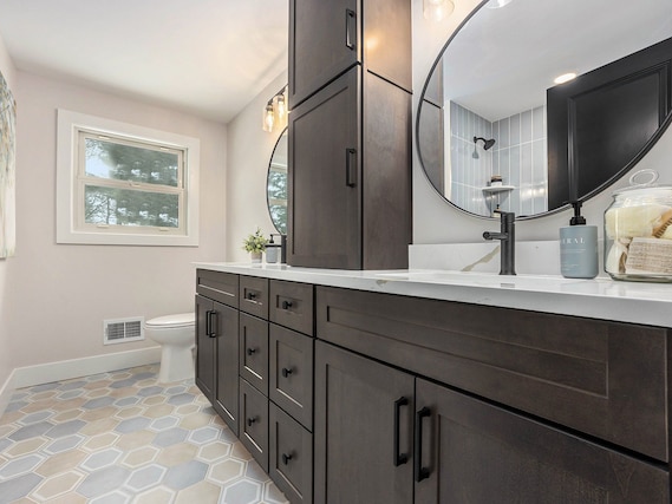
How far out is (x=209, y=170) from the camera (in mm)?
3356

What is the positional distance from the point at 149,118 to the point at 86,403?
2.38m

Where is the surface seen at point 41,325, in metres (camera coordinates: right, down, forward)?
(-2.28, 0.57, 2.56)

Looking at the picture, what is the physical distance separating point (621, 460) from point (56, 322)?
3.39 meters

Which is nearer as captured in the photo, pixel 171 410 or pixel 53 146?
pixel 171 410

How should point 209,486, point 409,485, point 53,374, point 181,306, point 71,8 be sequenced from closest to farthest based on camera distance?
point 409,485
point 209,486
point 71,8
point 53,374
point 181,306

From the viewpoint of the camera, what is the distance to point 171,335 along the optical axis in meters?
2.49

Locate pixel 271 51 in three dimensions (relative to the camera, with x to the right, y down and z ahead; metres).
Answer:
(-0.45, -1.37, 2.28)

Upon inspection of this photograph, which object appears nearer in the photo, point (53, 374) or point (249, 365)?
point (249, 365)

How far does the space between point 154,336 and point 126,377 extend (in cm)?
53

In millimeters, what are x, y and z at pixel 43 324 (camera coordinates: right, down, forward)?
(-2278, 560, 2564)

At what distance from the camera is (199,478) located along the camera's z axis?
1.46 m

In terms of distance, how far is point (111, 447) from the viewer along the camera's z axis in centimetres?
168

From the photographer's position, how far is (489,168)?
49.3 inches

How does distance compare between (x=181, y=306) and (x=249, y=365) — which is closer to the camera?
(x=249, y=365)

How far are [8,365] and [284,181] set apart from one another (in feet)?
7.65

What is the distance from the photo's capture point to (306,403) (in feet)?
3.60

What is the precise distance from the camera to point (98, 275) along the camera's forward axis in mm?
2795

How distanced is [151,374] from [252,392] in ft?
5.81

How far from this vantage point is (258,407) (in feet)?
4.62

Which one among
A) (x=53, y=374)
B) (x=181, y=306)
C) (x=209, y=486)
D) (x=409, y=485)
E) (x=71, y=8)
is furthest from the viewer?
(x=181, y=306)

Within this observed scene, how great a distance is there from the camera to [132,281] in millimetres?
2943

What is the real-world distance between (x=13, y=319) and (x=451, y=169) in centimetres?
315
